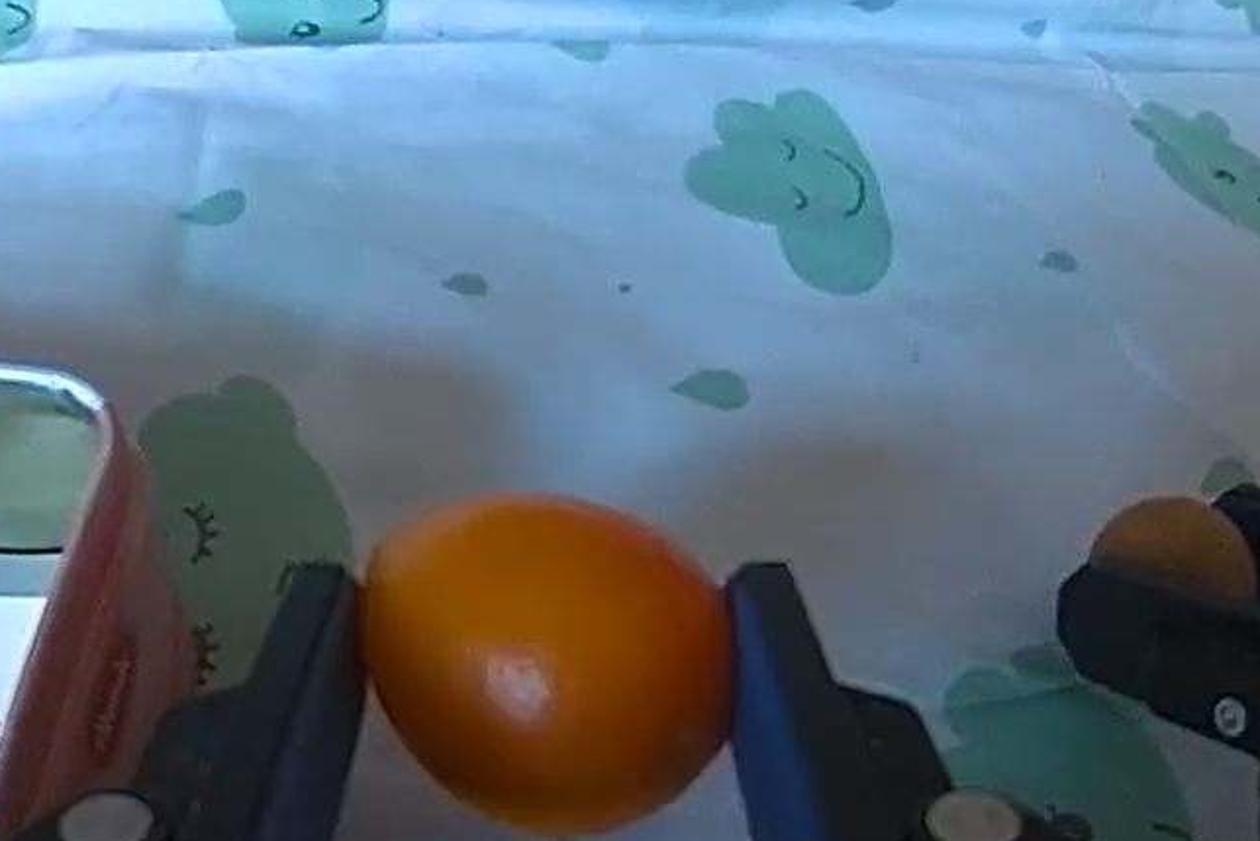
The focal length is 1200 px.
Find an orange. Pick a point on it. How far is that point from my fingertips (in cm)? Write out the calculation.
Where the fingertips would meet: pixel (538, 606), depth ≈ 13.1 cm
Orange: pixel (547, 647), depth ≈ 10.5 cm
Ahead = object depth − fingertip depth = 10.5 − 13.1 = -2.6 cm
Right of the fingertips ≈ 0.1 cm
Down from the fingertips ≈ -0.3 cm
Distance = √(ahead² + right² + down²) = √((-2.6)² + 0.1² + (-0.3)²) = 2.6 cm
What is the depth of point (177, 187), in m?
0.241
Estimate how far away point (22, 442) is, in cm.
14.4
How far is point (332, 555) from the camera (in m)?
0.174
